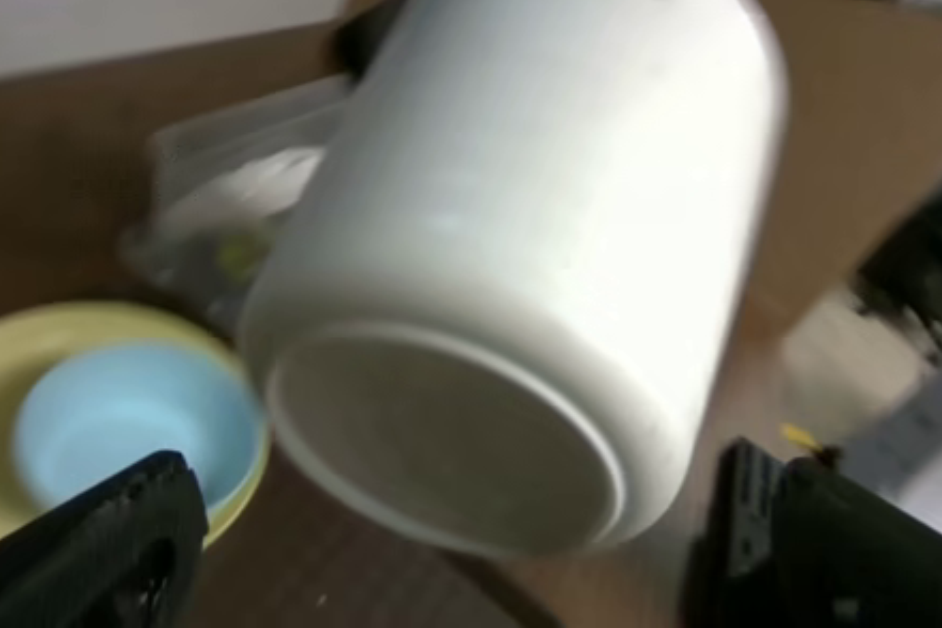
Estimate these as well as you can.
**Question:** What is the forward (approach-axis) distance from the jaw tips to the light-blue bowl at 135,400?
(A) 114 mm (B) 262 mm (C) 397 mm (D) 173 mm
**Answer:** B

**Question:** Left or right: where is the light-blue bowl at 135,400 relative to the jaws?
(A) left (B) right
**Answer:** A

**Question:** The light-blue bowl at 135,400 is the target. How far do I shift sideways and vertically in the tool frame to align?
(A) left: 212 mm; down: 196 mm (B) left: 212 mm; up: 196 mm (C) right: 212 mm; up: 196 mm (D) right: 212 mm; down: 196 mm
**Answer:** A

